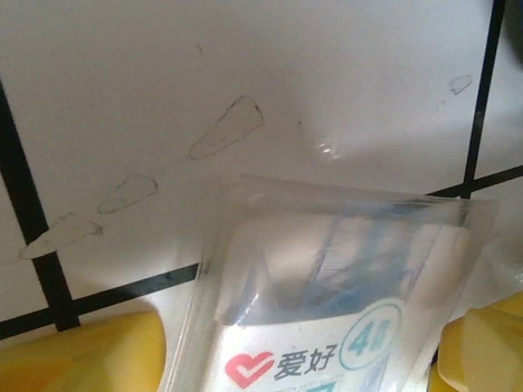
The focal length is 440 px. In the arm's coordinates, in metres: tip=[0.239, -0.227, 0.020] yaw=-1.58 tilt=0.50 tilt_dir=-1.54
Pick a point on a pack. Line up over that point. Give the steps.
Pack: at (338, 323)
Spot straight below the gripper: (300, 318)
Offset right in the picture ≈ 0.011 m
Offset up in the picture ≈ -0.007 m
Picture right, in the arm's axes = (cos(yaw), sin(yaw)) = (cos(-1.58), sin(-1.58)) = (-0.009, -1.000)
Picture up, in the arm's axes = (-sin(yaw), cos(yaw)) = (1.000, -0.009)
Move = offset right · picture right + offset up · picture up = 0.011 · (-0.009, -1.000) + (-0.007) · (1.000, -0.009) = (-0.007, -0.011) m
Goal = tip + move = (0.239, -0.227) + (-0.007, -0.011) = (0.232, -0.238) m
Length of the move = √((-0.007)² + (-0.011)²) = 0.013 m
Lined up already (within 0.02 m)? 0.013 < 0.02, so yes
